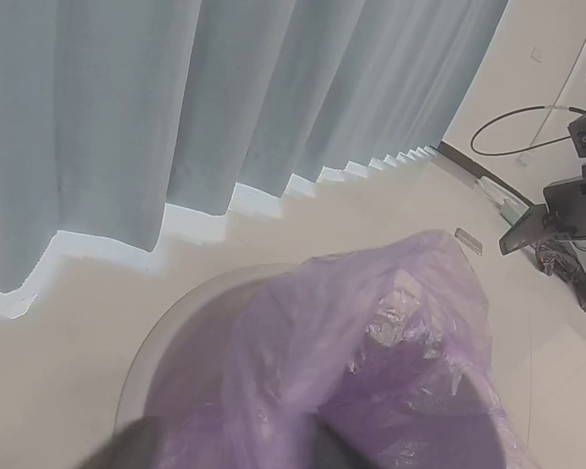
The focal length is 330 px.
### What's the straight distance from the point at (x=375, y=34) over to the point at (x=0, y=77)? (in mm)
727

### What's the straight distance from the point at (x=14, y=433) over to the point at (x=98, y=128)? (in mm)
356

### What's the straight distance from the point at (x=227, y=170) over to the point at (x=505, y=132)? (in mm)
2268

### Does the point at (x=375, y=34) lie beyond 500 mm of the camera? Write 1 for yes and 0 for no.
1

### depth from camera for the point at (x=98, y=128)
(in mm)
336

### Tell me the distance from the viewpoint to the point at (x=505, y=132). (in mm)
2059

